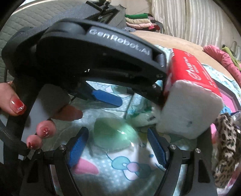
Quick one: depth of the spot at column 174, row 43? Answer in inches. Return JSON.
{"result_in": 23.4}
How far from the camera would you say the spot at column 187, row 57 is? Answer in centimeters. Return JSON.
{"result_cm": 11.2}
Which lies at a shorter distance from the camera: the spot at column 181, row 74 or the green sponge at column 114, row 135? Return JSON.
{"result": "spot at column 181, row 74"}
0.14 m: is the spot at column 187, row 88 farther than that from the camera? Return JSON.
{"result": false}
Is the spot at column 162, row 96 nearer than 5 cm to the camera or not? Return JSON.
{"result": false}
